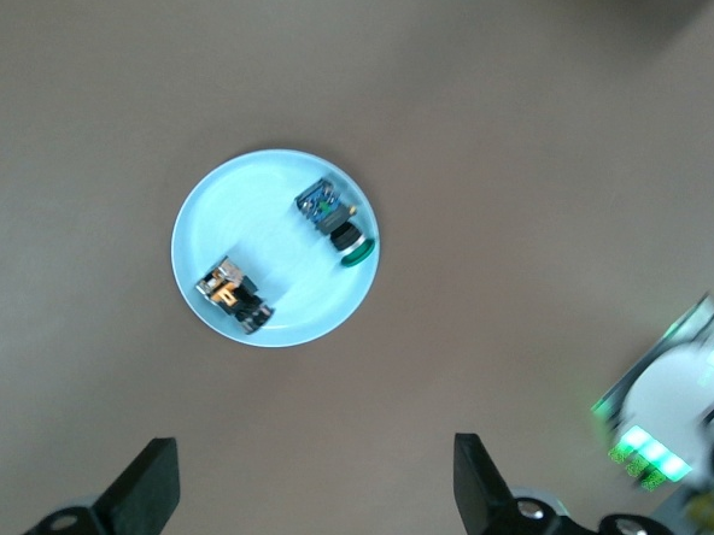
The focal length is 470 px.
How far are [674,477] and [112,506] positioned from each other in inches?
25.03

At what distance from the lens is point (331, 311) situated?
0.459 meters

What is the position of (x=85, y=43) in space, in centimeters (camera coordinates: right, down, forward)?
(-20.5, -16.9, 34.7)

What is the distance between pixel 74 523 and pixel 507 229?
0.451 metres

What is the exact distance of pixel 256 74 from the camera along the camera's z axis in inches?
15.07

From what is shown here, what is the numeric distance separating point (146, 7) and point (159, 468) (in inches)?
13.76

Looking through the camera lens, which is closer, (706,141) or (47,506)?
(47,506)

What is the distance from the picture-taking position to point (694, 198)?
52.9 cm

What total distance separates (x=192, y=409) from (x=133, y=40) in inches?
13.19

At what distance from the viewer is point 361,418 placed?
0.515 metres

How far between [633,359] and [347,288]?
389 mm

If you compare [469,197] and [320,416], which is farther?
[320,416]

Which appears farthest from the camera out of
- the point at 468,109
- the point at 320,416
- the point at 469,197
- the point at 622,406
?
the point at 622,406

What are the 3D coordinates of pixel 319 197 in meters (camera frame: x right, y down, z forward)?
(-0.033, -0.061, 0.403)

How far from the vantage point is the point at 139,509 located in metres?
0.121

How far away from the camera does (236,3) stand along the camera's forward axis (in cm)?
36.3

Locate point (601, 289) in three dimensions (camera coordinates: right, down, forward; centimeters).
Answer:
(28.0, 2.6, 53.9)

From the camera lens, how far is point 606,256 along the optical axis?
0.525m

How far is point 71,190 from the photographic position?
0.376 m

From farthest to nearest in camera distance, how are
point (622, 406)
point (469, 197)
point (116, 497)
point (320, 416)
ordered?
1. point (622, 406)
2. point (320, 416)
3. point (469, 197)
4. point (116, 497)

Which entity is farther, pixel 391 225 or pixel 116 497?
pixel 391 225

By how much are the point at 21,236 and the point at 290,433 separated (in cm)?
31.4

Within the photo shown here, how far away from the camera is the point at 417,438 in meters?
0.543
